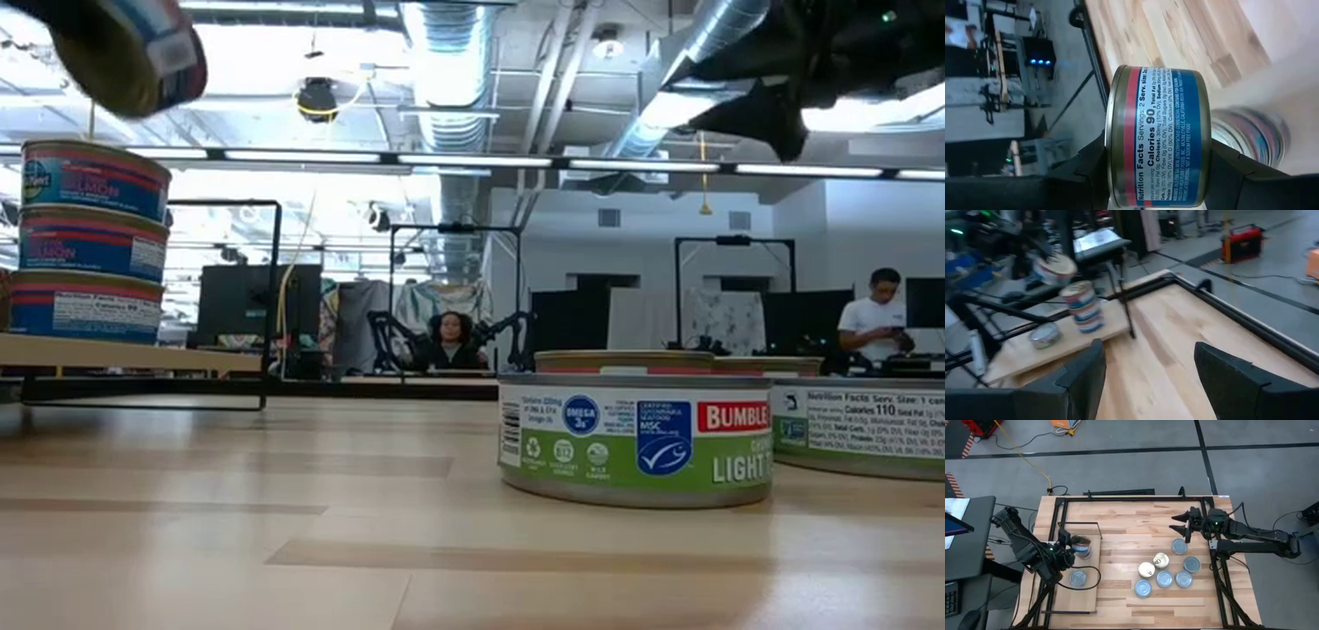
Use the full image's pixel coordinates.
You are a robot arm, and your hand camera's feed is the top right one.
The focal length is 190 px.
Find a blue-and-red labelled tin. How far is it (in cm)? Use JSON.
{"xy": [1158, 137], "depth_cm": 8.1}
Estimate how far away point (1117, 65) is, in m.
0.565
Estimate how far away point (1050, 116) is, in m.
3.981
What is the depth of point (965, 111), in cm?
342.6
